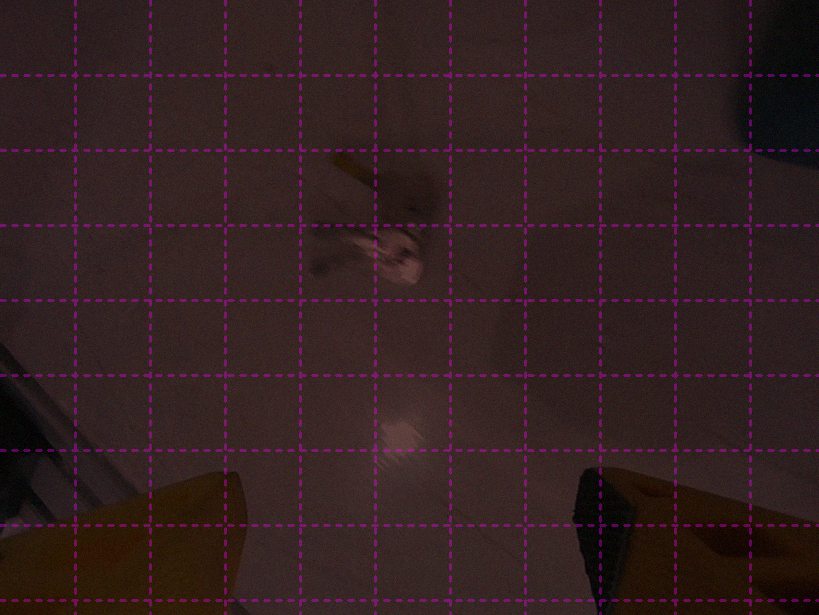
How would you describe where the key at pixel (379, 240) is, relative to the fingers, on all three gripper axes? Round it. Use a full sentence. Seen from the gripper's frame, the fingertips reach the key at pixel (379, 240) by moving 1 centimetre to the left, 2 centimetres up and 8 centimetres forward.
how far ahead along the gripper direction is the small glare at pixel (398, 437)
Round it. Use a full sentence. Moving straight along its axis, the tool tip reaches the level of the small glare at pixel (398, 437) after 6 centimetres.
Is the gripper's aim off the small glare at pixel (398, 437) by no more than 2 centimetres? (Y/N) N
